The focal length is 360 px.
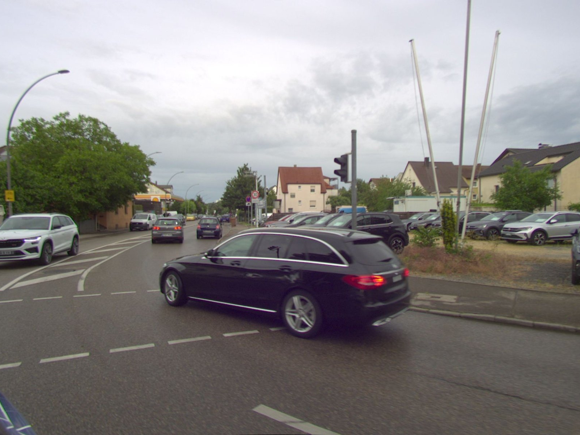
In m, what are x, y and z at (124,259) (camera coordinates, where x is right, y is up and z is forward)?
(-6.20, -1.54, 13.43)

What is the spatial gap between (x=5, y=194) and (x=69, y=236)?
48.7ft

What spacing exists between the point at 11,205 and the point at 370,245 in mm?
27142

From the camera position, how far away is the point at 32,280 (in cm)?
902

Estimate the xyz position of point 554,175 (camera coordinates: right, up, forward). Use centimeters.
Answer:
(2322, 356, 3235)

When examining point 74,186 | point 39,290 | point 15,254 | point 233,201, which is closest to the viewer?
point 39,290

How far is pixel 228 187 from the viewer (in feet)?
191

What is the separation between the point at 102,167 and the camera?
29.6m

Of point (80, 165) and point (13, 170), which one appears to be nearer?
point (13, 170)

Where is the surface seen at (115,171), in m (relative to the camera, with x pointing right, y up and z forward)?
(-16.16, 4.14, 33.12)

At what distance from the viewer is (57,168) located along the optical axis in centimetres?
3052

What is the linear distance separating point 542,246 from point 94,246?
71.2ft

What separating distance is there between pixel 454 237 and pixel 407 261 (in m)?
6.91

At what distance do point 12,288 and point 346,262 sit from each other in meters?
7.93

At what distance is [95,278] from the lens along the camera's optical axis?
30.8 feet

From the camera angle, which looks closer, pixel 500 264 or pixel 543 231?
pixel 500 264

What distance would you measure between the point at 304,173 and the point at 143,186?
4224 cm

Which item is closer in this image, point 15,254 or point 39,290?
point 39,290

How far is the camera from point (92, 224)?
34000 millimetres

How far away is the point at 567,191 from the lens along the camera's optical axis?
117ft

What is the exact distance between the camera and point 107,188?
93.3 feet

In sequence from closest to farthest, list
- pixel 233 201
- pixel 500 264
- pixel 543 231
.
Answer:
pixel 500 264, pixel 543 231, pixel 233 201

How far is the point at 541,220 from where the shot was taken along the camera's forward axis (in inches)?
665
